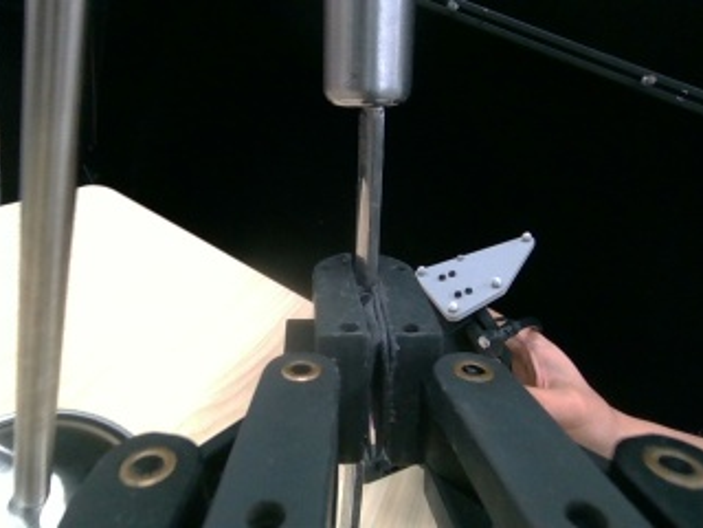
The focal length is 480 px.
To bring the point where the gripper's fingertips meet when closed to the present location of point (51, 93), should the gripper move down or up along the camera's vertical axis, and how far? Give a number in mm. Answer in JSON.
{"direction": "up", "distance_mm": 62}

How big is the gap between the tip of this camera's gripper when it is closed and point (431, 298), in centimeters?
19.7

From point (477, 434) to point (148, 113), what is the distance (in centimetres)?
145.3

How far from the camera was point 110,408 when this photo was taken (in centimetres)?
34.2

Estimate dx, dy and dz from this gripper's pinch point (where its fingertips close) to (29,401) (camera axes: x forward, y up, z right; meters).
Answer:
(0.095, -0.056, -0.150)

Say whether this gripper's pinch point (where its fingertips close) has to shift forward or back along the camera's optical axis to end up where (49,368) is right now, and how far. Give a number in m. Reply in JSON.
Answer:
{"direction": "forward", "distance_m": 0.089}

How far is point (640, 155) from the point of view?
1.008 meters

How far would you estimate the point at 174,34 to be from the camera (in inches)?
47.29

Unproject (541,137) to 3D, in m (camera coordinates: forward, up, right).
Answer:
(1.055, 0.271, 0.405)

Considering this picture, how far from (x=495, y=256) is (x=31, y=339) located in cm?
26.7

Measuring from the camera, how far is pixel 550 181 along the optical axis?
1078 mm

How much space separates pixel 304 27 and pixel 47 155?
105.6 cm

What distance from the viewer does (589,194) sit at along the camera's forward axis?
106.1 centimetres

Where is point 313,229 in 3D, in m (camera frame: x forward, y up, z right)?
(1.238, 0.088, -0.102)

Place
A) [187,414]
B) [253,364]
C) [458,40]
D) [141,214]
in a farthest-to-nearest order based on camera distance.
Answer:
[458,40]
[141,214]
[253,364]
[187,414]

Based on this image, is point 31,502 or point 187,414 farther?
point 187,414

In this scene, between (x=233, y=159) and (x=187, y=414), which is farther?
(x=233, y=159)

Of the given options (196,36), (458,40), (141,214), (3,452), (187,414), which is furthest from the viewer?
(196,36)

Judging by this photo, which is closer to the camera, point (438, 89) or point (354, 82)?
point (354, 82)

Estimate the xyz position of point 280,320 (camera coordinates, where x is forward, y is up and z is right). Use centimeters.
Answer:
(50.9, -6.0, -7.7)

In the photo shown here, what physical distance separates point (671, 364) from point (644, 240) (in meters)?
0.295

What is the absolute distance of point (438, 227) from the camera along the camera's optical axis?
1194mm

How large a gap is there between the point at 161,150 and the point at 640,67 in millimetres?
1166

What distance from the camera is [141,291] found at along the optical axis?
18.16 inches

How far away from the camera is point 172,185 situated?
1.362 m

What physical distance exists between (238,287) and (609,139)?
0.862 m

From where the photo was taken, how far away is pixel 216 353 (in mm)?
434
